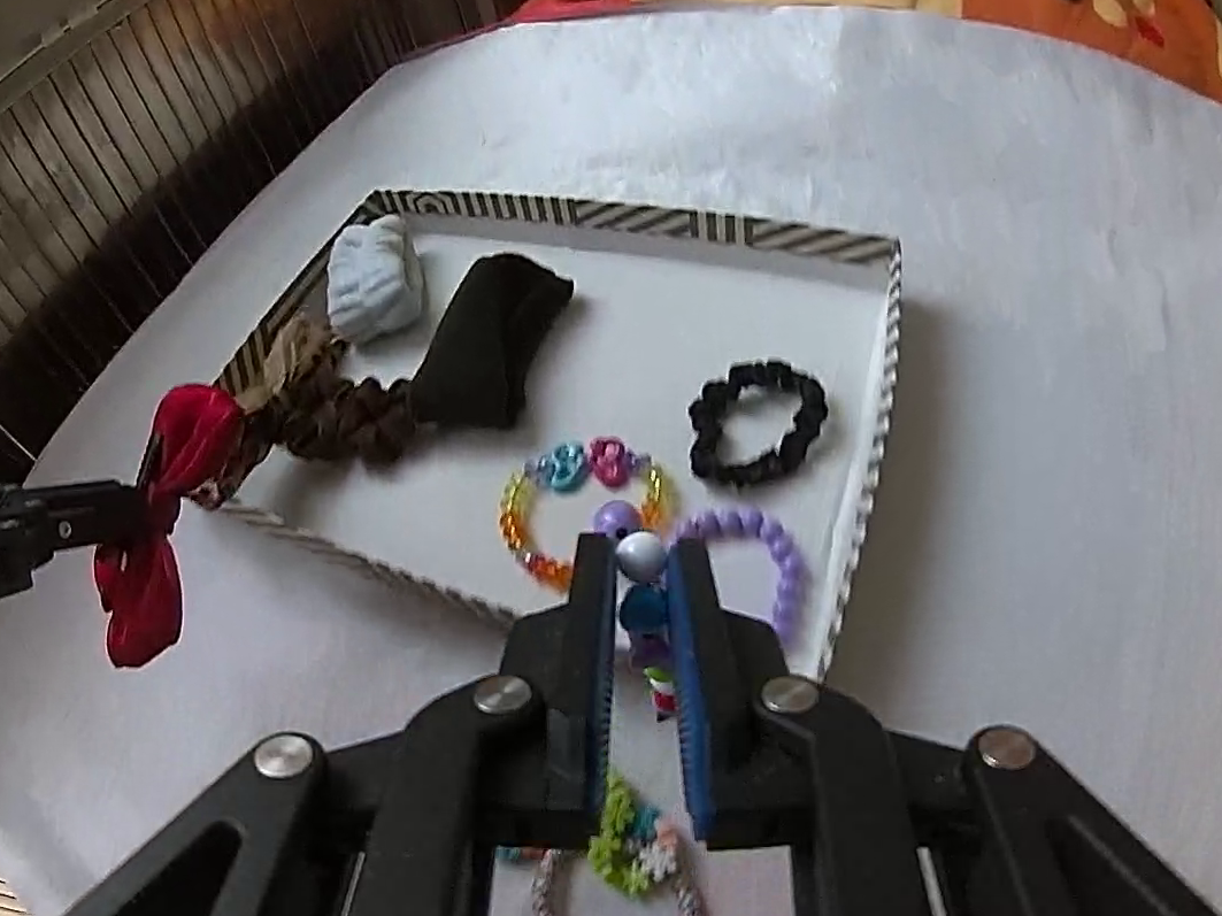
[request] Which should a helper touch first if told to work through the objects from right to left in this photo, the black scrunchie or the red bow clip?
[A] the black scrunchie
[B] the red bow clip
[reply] [A]
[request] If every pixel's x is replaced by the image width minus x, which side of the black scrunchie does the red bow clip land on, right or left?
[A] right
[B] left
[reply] [A]
